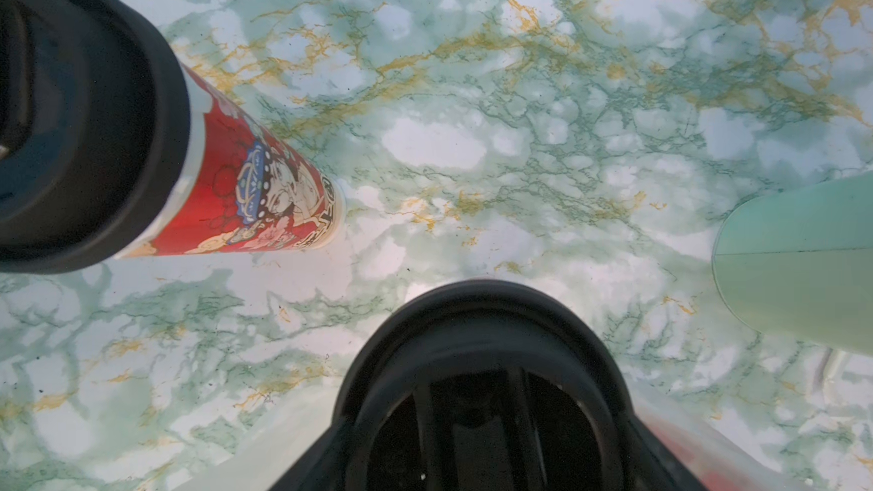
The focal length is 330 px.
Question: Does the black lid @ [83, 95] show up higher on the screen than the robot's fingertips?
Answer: yes

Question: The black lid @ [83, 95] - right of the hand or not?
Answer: no

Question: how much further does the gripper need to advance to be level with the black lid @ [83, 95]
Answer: 37 mm

